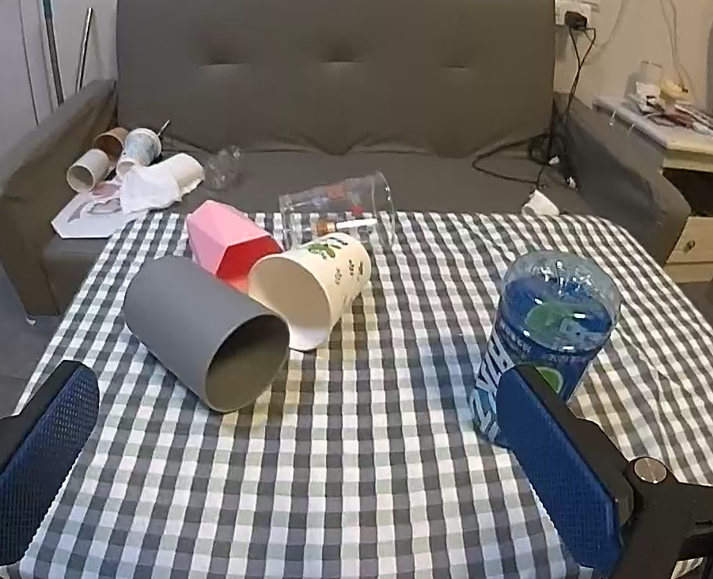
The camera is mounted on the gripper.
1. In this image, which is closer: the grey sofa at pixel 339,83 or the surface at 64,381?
the surface at 64,381
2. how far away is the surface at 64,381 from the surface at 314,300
~24.8 cm
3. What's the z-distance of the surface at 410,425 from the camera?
~30.5 cm
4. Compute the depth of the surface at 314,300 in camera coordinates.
~33.3 cm
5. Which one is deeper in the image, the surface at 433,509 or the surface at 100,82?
the surface at 100,82
